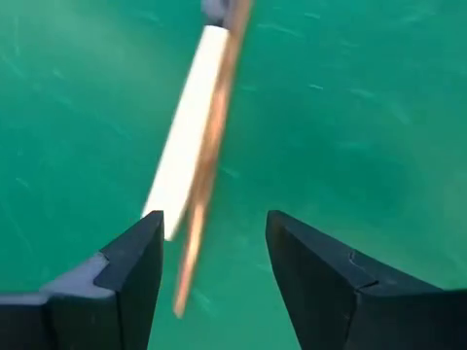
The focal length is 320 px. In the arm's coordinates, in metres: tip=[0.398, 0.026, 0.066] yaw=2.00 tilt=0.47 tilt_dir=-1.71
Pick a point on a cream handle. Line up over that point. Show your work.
Cream handle: pixel (187, 131)
Where the gripper would land: (260, 198)
Error right in the picture ≈ -0.037 m
Error up in the picture ≈ 0.035 m
Picture right, in the arm's axes = (cos(yaw), sin(yaw)) = (cos(2.00), sin(2.00)) = (-0.416, 0.909)
Picture up, in the arm's axes = (-sin(yaw), cos(yaw)) = (-0.909, -0.416)
Move = error right * picture right + error up * picture up = -0.037 * (-0.416, 0.909) + 0.035 * (-0.909, -0.416) = (-0.016, -0.048) m
Target = tip + move = (0.398, 0.026) + (-0.016, -0.048) = (0.382, -0.022) m
Length of the move = sqrt((-0.016)^2 + (-0.048)^2) = 0.051 m
Lined up to begin with (within 0.02 m)? 0.051 >= 0.02, so no
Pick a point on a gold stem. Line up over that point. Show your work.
Gold stem: pixel (209, 155)
Where the gripper would land: (260, 198)
Error right in the picture ≈ -0.027 m
Error up in the picture ≈ 0.022 m
Picture right, in the arm's axes = (cos(yaw), sin(yaw)) = (cos(2.00), sin(2.00)) = (-0.416, 0.909)
Picture up, in the arm's axes = (-sin(yaw), cos(yaw)) = (-0.909, -0.416)
Move = error right * picture right + error up * picture up = -0.027 * (-0.416, 0.909) + 0.022 * (-0.909, -0.416) = (-0.009, -0.034) m
Target = tip + move = (0.398, 0.026) + (-0.009, -0.034) = (0.389, -0.008) m
Length of the move = sqrt((-0.009)^2 + (-0.034)^2) = 0.035 m
Lined up to begin with (within 0.02 m)? 0.035 >= 0.02, so no
